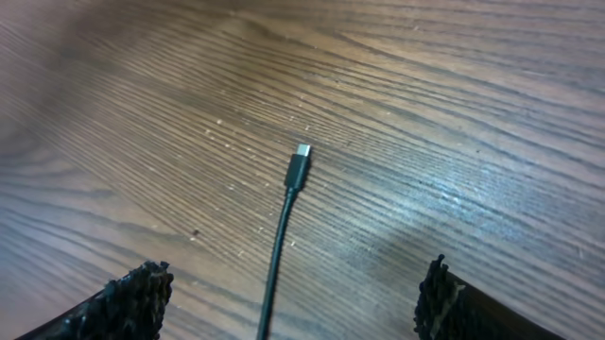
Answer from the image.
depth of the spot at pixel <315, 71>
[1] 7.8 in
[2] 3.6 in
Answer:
[1] 7.8 in
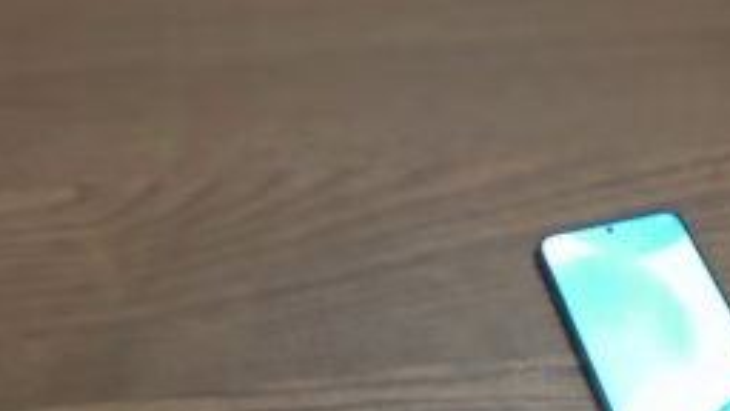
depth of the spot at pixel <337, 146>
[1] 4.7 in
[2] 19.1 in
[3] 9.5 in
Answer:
[2] 19.1 in
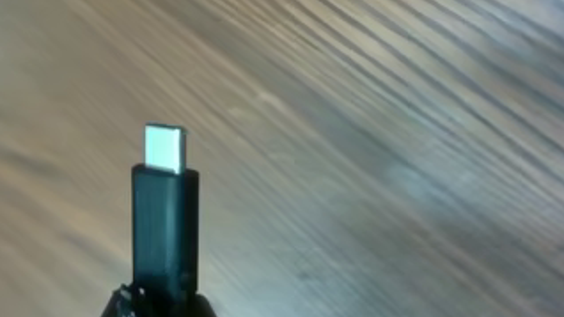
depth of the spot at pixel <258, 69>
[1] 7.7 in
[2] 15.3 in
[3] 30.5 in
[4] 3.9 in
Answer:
[1] 7.7 in
